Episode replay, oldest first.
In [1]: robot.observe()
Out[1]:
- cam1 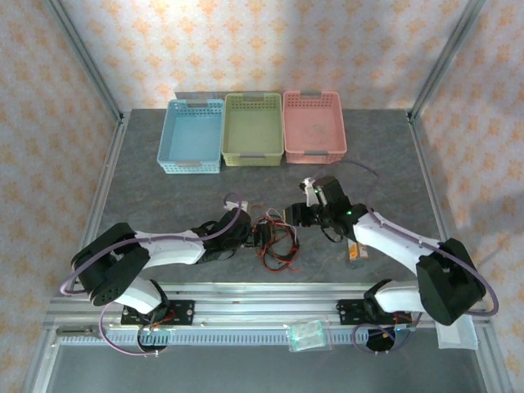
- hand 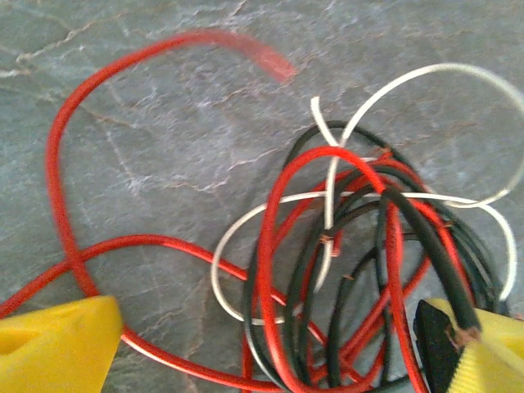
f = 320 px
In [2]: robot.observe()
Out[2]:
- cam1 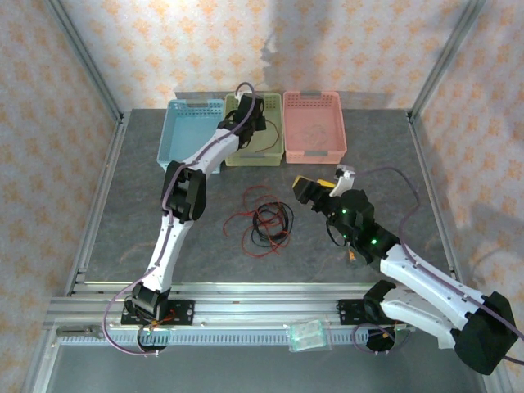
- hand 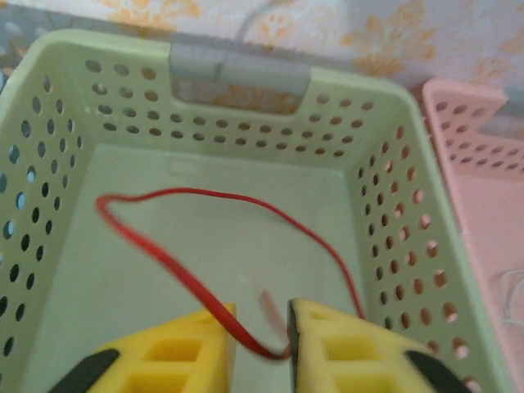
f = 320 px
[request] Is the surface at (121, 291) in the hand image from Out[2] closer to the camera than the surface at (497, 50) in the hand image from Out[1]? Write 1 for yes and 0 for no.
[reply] 1
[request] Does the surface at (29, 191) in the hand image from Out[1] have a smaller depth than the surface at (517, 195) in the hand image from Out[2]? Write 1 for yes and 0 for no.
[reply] 1
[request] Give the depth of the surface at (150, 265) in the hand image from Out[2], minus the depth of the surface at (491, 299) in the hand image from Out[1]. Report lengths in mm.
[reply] 34
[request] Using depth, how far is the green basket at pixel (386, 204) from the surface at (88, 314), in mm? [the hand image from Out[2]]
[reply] 185
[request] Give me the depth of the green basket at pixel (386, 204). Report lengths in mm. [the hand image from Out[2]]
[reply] 201
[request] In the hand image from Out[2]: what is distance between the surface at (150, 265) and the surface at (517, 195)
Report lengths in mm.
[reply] 311
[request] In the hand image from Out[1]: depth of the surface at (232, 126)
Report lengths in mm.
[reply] 125
